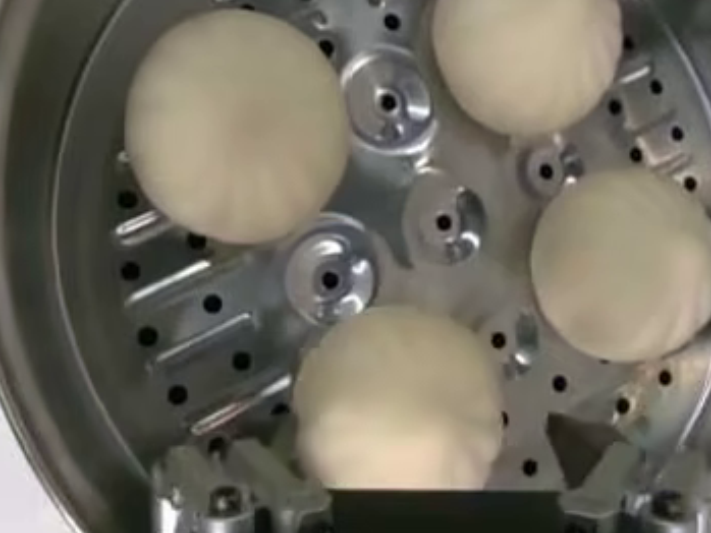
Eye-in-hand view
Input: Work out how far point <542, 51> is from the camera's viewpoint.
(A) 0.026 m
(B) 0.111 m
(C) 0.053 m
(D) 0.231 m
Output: D
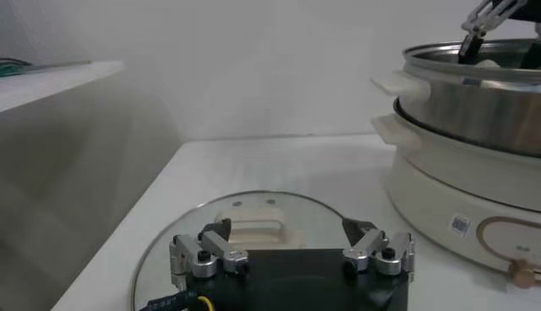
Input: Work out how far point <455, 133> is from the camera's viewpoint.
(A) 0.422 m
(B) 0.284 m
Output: B
